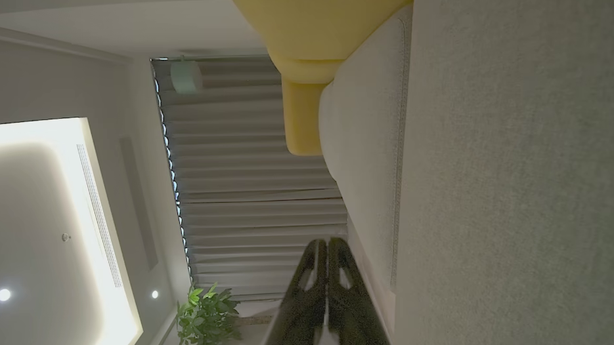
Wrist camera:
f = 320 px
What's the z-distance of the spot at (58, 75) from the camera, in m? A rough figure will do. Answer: It's 2.7 metres away.
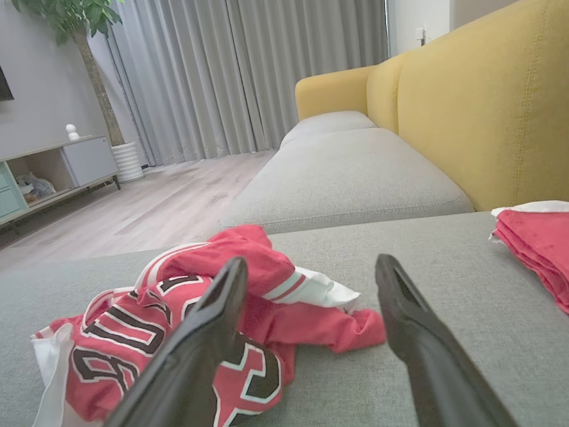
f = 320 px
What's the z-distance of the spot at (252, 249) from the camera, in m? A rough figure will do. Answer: It's 0.2 metres away.
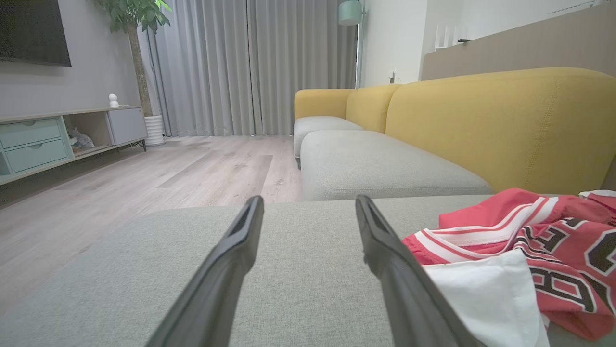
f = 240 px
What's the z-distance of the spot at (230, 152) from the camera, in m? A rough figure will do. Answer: It's 2.6 metres away.
